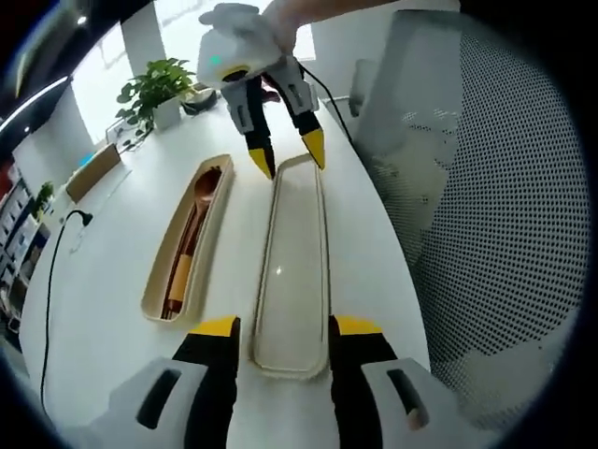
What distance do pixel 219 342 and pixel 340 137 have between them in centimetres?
34.1

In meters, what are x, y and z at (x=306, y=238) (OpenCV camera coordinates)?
(0.013, 0.012, 0.178)

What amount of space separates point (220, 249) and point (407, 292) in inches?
6.78

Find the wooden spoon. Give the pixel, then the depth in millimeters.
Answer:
[207, 188], 230 millimeters

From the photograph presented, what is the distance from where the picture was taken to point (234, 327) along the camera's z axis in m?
0.093

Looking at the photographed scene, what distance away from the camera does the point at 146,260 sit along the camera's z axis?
0.187 m

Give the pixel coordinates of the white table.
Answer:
(103, 244)

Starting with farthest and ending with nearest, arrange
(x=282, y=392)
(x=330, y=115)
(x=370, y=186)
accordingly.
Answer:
(x=330, y=115), (x=370, y=186), (x=282, y=392)

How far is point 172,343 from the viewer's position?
122 millimetres

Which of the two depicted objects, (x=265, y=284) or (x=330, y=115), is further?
(x=330, y=115)

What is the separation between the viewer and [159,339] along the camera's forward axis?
12.4 cm

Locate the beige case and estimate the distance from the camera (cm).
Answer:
(163,264), 16.0 cm

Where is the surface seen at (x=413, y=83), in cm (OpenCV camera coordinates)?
(14.3, -16.6, 15.1)

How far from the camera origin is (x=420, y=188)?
0.570 feet

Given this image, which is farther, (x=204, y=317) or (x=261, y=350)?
(x=204, y=317)

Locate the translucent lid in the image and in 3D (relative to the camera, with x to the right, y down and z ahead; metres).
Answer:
(294,267), at (0.003, 0.034, 0.160)

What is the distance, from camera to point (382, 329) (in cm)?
11.6

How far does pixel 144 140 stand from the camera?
0.661 m

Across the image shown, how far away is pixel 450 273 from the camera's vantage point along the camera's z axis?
12.1 cm

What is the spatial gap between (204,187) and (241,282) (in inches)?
5.40

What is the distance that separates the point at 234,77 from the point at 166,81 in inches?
32.54
